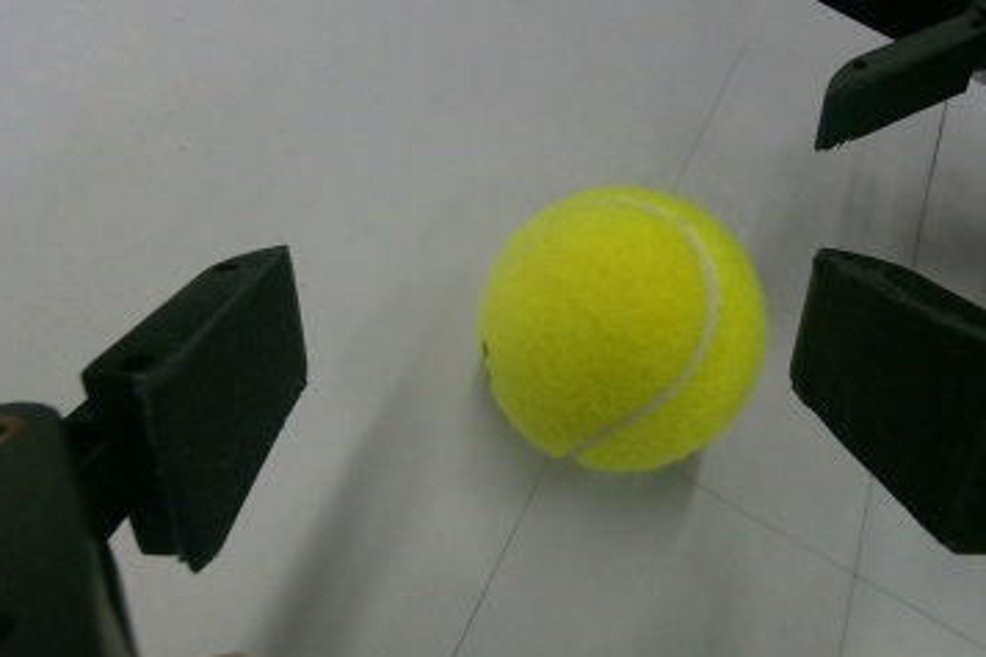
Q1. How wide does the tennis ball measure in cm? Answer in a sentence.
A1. The true width of the tennis ball is 6.0 cm.

